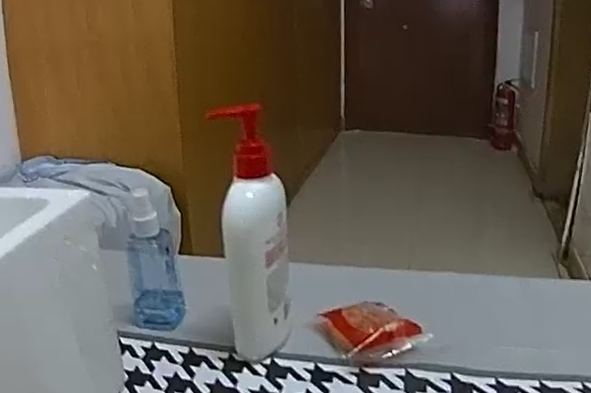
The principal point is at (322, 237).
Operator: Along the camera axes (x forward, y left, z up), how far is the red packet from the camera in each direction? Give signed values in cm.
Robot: (45.5, -3.7, -6.7)
